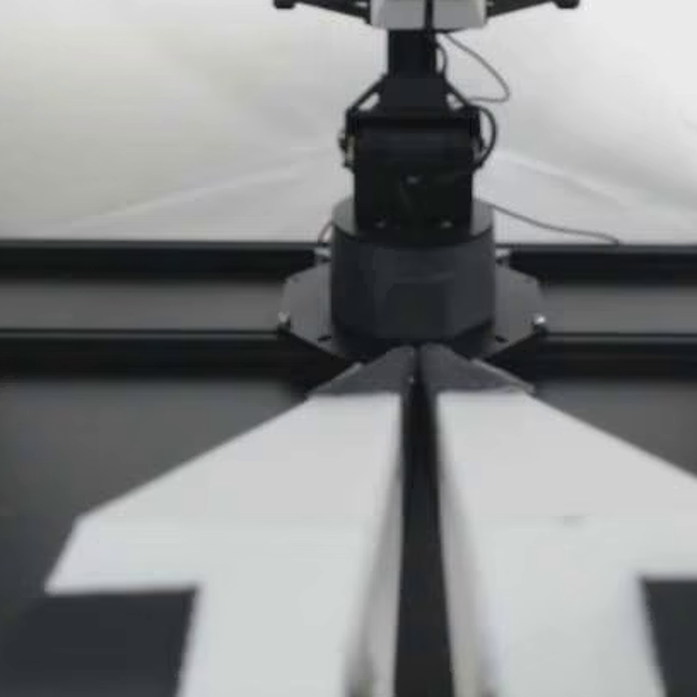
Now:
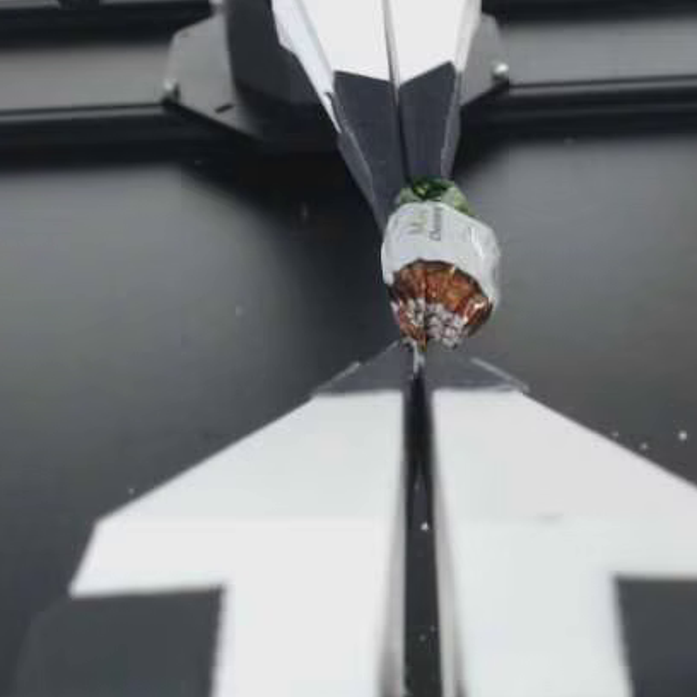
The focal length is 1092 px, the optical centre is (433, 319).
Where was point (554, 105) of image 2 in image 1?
[583, 351]
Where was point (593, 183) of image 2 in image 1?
[611, 414]
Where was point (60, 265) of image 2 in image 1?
[195, 451]
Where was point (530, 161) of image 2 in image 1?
[562, 394]
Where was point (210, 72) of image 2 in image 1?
[315, 308]
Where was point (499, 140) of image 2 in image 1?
[538, 376]
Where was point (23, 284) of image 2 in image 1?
[166, 463]
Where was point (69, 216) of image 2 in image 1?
[201, 414]
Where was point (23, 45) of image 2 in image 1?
[162, 277]
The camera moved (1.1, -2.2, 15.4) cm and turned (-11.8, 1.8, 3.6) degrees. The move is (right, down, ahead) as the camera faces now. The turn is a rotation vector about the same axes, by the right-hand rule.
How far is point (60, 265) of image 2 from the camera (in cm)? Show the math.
Match in image 1: (195, 451)
Lens distortion: small
With the camera's turn undone = (195, 451) rotated by (11.8, -1.8, -3.6) degrees = (162, 241)
Disparity in x = 162 - 60 = 102 px
Pixels from centre = 162 - 433 = -271 px
Depth = (focal length * move right - pixels from centre * move ahead) / disparity = (1092 * 1.1 - (-271) * 15.4) / 102 = (1201.2 - (-4173.4)) / 102 = 5374.6 / 102 = 52.7 cm
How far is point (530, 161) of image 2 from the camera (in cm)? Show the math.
Match in image 1: (562, 394)
Lens distortion: small
With the camera's turn undone = (562, 394) rotated by (11.8, -1.8, -3.6) degrees = (525, 161)
Disparity in x = 525 - 530 = -5 px, too small to triangulate
Estimated depth: about 59.1 cm
